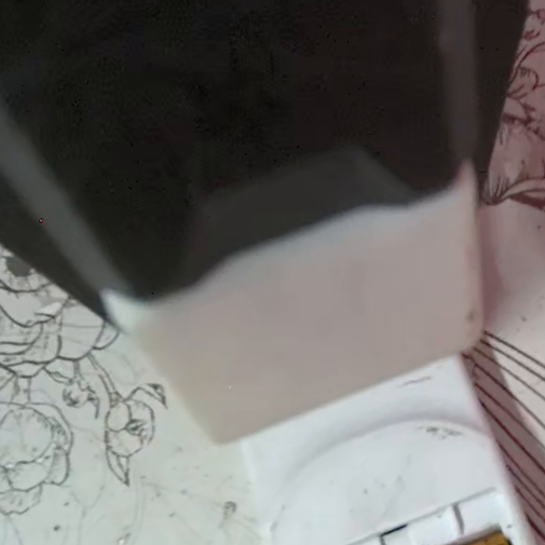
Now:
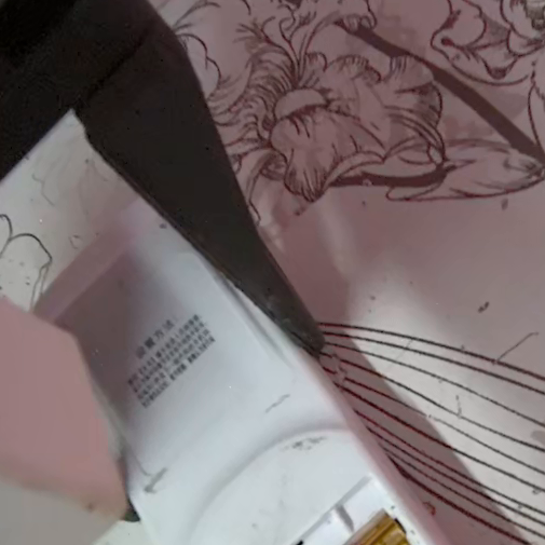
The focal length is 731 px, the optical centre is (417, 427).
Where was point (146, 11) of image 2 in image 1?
out of view
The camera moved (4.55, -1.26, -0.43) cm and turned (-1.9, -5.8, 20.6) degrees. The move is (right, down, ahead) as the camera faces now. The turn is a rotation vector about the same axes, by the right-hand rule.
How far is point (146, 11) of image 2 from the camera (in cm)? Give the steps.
Match in image 1: out of view, so can't triangulate
Depth ≈ 11.5 cm
